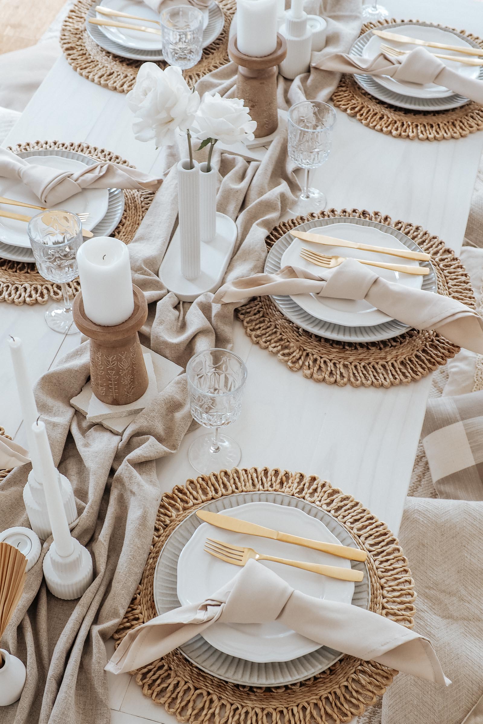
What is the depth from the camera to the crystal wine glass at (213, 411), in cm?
99.2
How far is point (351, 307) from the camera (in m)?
1.18
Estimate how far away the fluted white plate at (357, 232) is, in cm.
112.4
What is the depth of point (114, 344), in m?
0.96
